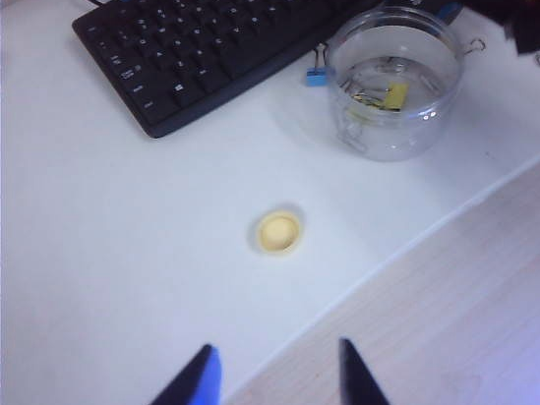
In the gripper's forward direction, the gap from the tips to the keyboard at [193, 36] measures 34 cm.
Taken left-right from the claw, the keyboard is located 11 cm left.
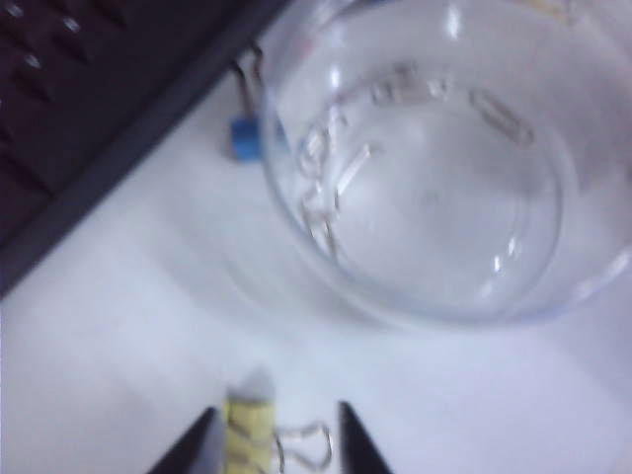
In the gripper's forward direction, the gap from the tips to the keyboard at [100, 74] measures 10 cm.
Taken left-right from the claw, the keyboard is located 7 cm left.
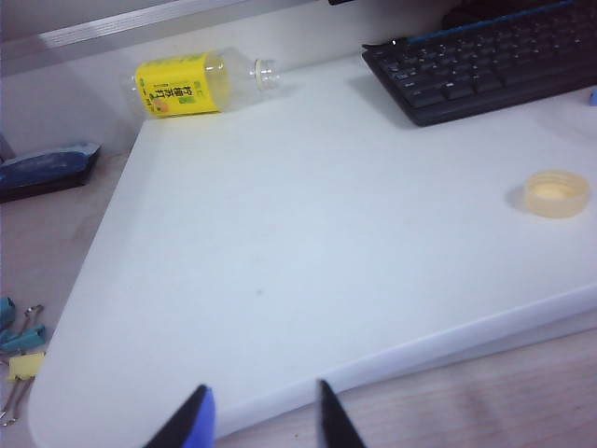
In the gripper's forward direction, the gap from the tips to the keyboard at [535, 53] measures 34 cm.
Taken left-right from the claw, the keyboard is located 21 cm right.
